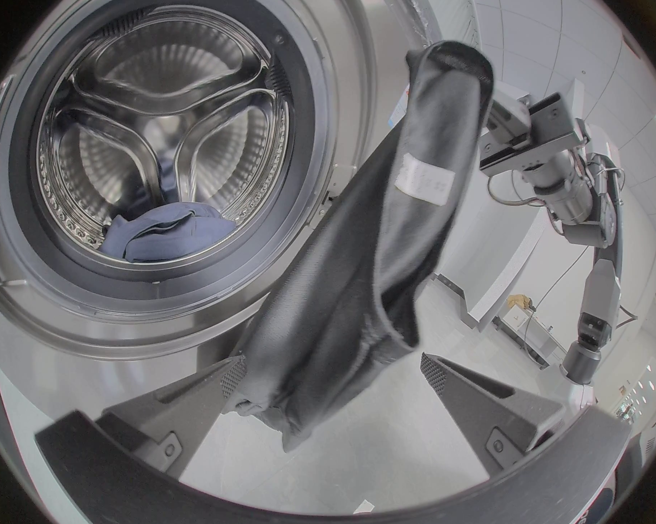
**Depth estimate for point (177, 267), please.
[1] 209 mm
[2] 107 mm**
1

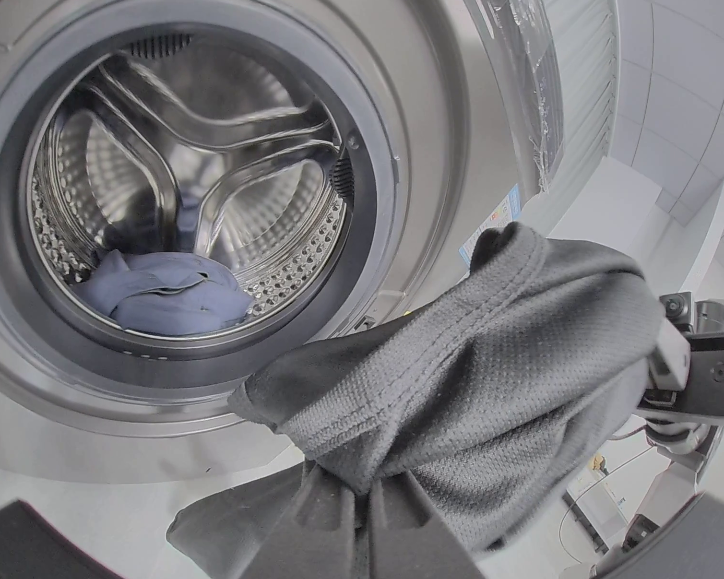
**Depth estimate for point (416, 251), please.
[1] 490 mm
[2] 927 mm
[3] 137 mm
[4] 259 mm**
4

